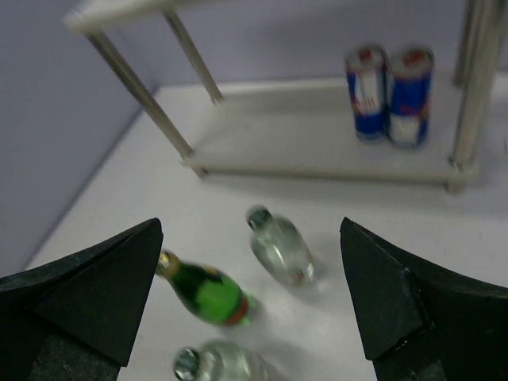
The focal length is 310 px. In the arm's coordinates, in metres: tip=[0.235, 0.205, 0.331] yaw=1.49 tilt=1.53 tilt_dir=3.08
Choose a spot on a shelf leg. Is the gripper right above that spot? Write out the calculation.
Shelf leg: pixel (99, 40)
Spot straight below the gripper: (348, 350)
Offset right in the image ≈ -0.233 m
Offset up in the image ≈ 0.339 m
Image right, in the arm's axes = (cos(yaw), sin(yaw)) = (cos(1.49), sin(1.49)) = (0.081, 0.997)
Image up, in the arm's axes = (-sin(yaw), cos(yaw)) = (-0.997, 0.081)
Move = offset right × image right + offset up × image up = -0.233 × (0.081, 0.997) + 0.339 × (-0.997, 0.081) = (-0.357, -0.205) m
Target = tip + move = (0.235, 0.205) + (-0.357, -0.205) = (-0.122, 0.000) m
Distance to move = √((-0.357)² + (-0.205)²) = 0.412 m
Lined up (within 0.02 m)? 0.412 ≥ 0.02, so no
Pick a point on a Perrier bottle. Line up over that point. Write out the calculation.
Perrier bottle: pixel (214, 298)
Spot straight below the gripper: (348, 350)
Offset right in the image ≈ -0.138 m
Offset up in the image ≈ 0.048 m
Image right, in the arm's axes = (cos(yaw), sin(yaw)) = (cos(1.49), sin(1.49)) = (0.081, 0.997)
Image up, in the arm's axes = (-sin(yaw), cos(yaw)) = (-0.997, 0.081)
Move = offset right × image right + offset up × image up = -0.138 × (0.081, 0.997) + 0.048 × (-0.997, 0.081) = (-0.059, -0.134) m
Target = tip + move = (0.235, 0.205) + (-0.059, -0.134) = (0.176, 0.071) m
Distance to move = √((-0.059)² + (-0.134)²) = 0.146 m
Lined up to begin with (within 0.02 m)? 0.146 ≥ 0.02, so no
